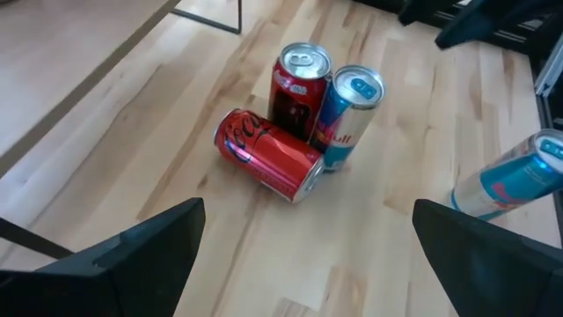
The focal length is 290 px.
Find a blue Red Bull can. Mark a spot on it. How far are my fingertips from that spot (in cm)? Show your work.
Where the fingertips would meet: at (310, 211), depth ≈ 11.0 cm
Blue Red Bull can: at (522, 176), depth ≈ 26.7 cm
Forward = object depth - fingertip depth = 26.7 - 11.0 = 15.7 cm
Right of the fingertips ≈ 21.7 cm
Down from the fingertips ≈ -0.5 cm
Straight-line distance = sqrt(forward^2 + right^2 + down^2) = sqrt(15.7^2 + 21.7^2 + (-0.5)^2) = 26.8 cm
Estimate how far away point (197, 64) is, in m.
0.438
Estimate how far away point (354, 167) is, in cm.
37.9
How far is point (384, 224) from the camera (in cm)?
34.4
